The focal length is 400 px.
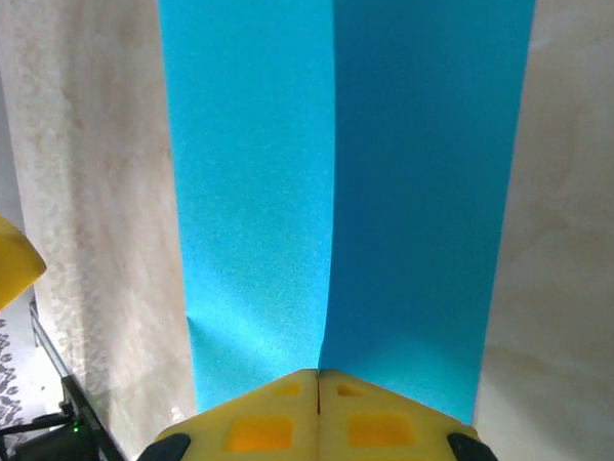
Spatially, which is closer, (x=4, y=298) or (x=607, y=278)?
(x=607, y=278)

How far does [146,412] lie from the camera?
0.945 feet

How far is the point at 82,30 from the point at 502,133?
11.01 inches

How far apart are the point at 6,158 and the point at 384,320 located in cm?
66.7

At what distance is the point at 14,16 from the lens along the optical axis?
395mm

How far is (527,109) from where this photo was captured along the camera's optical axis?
3.12 inches

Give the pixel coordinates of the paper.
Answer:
(344, 163)

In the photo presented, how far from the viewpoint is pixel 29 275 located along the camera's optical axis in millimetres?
136

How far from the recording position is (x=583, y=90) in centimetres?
7.2

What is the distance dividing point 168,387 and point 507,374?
0.22m

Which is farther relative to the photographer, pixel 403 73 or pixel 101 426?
pixel 101 426

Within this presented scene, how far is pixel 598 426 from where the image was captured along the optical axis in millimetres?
78

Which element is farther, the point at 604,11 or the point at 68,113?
the point at 68,113

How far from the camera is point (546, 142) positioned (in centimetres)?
7.7

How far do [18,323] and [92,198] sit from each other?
1.556 ft

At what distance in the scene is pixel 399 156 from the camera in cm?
9.3

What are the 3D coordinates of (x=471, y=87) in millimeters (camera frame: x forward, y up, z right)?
(84, 30, 34)

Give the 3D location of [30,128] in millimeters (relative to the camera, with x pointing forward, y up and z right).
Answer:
(430, 108, -293)
